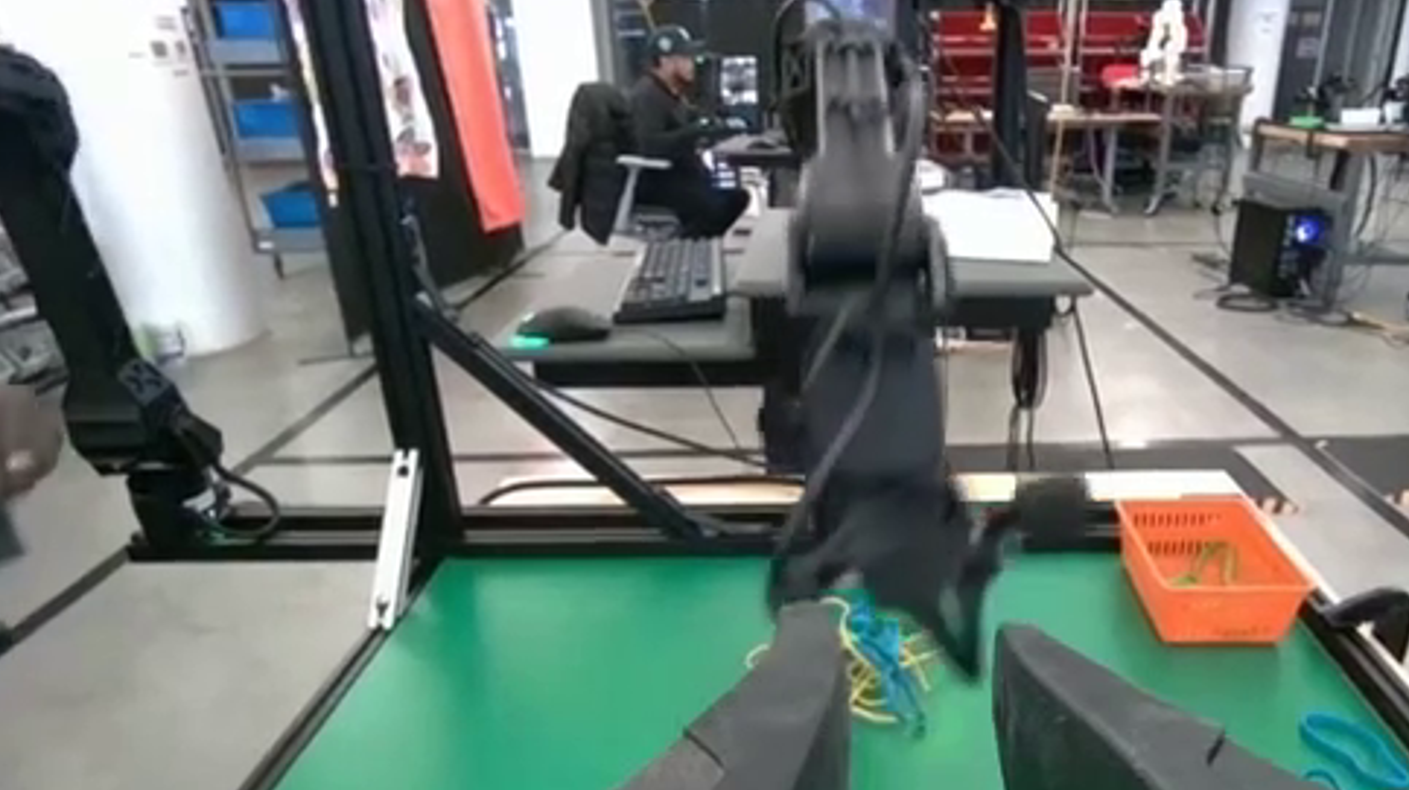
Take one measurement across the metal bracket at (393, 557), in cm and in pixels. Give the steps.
Actual span ≈ 15.2 cm
Edges: (382, 630), (411, 449)
Span in the image = √((411 - 382)² + (630 - 449)²) = 183 px
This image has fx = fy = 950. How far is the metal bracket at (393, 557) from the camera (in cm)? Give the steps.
Distance = focal length × actual span / span in the image = 950 × 15.2 / 183 = 78.9 cm
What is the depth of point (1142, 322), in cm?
442.6
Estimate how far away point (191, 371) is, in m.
3.73
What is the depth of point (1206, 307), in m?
4.61
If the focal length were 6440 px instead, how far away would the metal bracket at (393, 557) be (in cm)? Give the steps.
Distance = focal length × actual span / span in the image = 6440 × 15.2 / 183 = 534.9 cm
